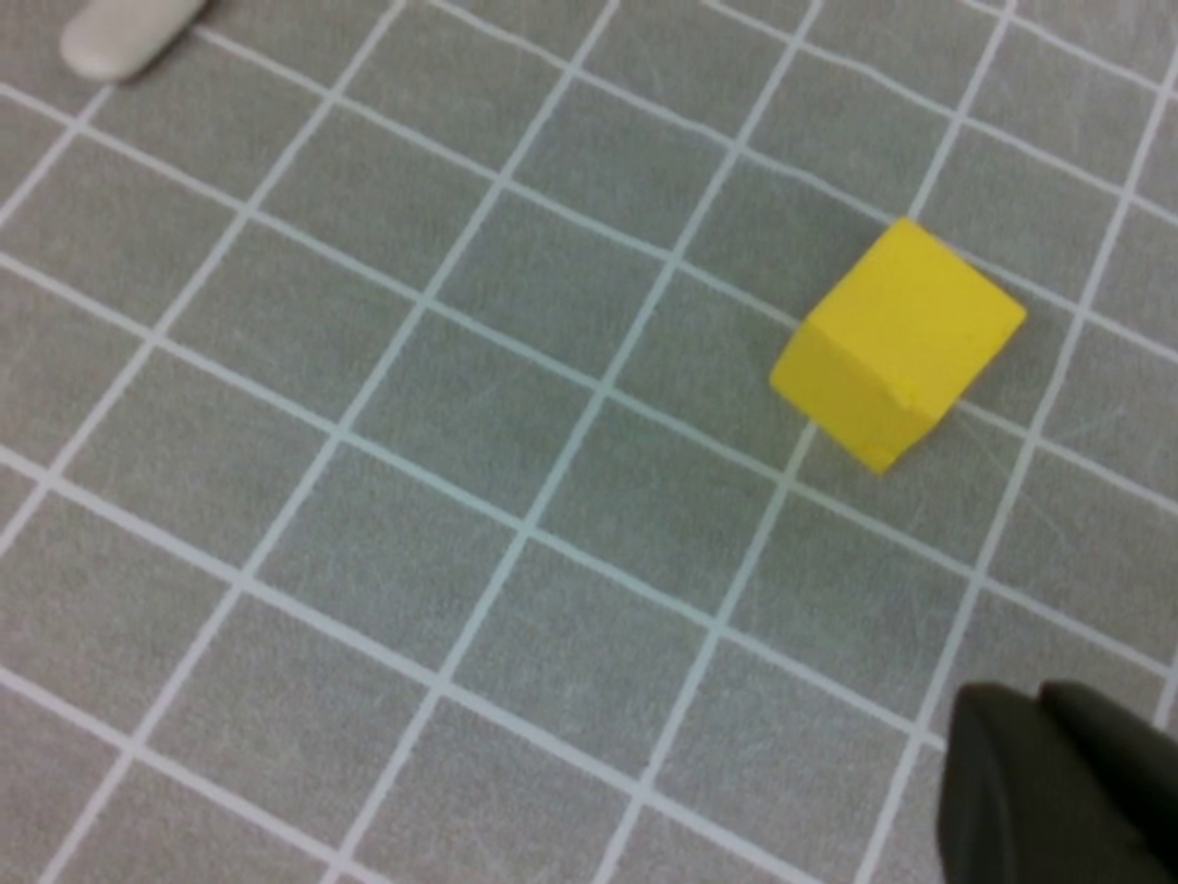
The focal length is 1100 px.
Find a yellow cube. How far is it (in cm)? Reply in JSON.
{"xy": [895, 343], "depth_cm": 23.5}
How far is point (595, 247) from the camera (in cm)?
27.7
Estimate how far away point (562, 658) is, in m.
0.24
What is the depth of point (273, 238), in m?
0.27
